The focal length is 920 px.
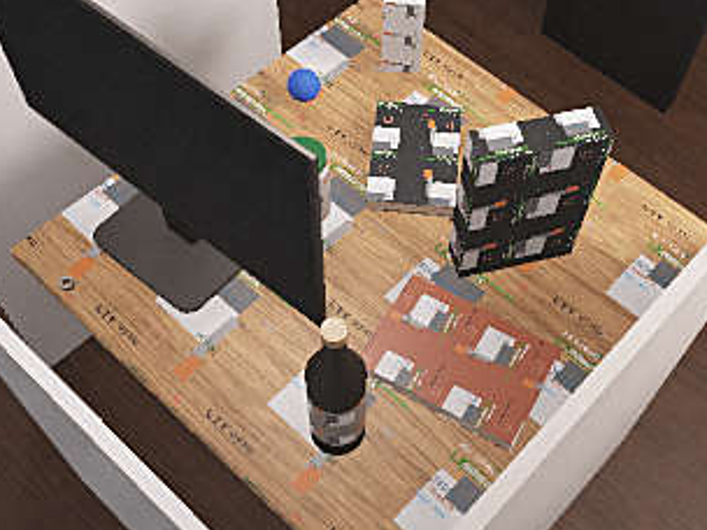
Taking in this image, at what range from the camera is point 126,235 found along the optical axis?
143.8 cm

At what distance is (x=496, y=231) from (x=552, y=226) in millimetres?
93

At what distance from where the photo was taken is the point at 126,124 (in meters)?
1.231

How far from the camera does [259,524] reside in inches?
81.42

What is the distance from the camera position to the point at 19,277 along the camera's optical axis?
1974mm

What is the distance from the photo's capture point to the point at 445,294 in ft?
4.482

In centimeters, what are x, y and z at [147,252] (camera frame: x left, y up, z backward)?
(31.1, 1.9, -142.3)

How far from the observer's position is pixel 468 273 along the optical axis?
1.401 meters

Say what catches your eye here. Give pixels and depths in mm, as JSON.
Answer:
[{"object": "book", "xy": [459, 361], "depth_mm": 1308}, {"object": "monitor", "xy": [154, 138], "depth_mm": 1198}, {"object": "bottle", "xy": [336, 391], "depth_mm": 1095}, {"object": "box", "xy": [403, 17], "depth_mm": 1518}]

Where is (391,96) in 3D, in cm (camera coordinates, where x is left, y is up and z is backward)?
(-6.7, 29.2, -160.1)

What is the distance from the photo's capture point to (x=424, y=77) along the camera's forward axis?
5.329 ft

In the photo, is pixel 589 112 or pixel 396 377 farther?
pixel 396 377

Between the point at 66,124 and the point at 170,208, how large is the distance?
216 millimetres

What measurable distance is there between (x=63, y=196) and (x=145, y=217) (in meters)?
0.535

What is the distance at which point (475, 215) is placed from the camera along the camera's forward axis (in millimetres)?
1264

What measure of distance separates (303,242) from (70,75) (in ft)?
1.347
